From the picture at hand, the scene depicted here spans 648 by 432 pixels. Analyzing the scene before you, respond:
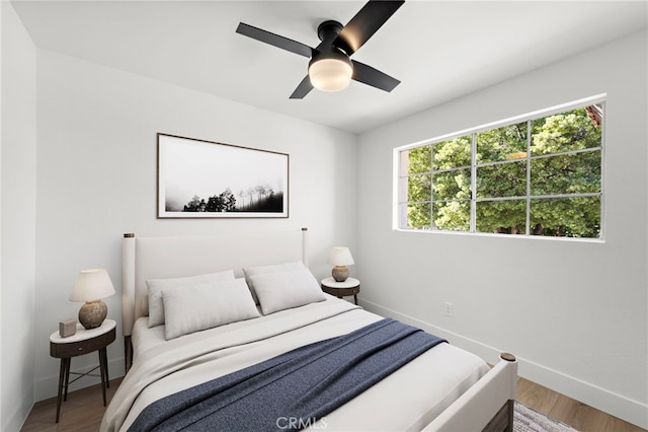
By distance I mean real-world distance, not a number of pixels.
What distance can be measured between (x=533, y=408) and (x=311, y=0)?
3.05 m

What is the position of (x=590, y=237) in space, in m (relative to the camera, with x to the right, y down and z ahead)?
(2.04, 0.17, 2.11)

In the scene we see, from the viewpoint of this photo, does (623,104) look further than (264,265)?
No

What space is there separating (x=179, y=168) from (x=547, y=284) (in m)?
3.29

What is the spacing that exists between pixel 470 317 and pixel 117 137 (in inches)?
141

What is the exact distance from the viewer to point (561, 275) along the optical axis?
7.02ft

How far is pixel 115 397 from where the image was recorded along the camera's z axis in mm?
1404

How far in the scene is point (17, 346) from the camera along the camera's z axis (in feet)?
5.76

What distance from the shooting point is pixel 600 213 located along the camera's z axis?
6.68 feet

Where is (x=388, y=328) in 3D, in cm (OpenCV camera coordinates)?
(44, 77, 192)

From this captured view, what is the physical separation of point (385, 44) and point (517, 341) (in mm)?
2625

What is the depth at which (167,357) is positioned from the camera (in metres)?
1.53

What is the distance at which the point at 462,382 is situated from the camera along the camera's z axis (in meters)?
1.40

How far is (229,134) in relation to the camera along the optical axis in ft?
9.36

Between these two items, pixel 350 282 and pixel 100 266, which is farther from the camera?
pixel 350 282

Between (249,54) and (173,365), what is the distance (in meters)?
2.09

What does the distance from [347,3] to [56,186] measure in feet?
7.91

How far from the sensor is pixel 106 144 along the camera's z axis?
7.41 ft

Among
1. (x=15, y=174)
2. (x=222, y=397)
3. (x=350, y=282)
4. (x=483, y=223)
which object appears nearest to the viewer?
(x=222, y=397)

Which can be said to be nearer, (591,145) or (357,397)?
(357,397)

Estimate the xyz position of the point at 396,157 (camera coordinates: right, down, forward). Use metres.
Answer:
(0.91, -0.73, 3.50)

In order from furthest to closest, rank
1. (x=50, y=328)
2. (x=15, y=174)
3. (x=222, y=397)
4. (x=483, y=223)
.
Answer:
(x=483, y=223) > (x=50, y=328) > (x=15, y=174) > (x=222, y=397)

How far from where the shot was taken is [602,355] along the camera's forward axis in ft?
6.40
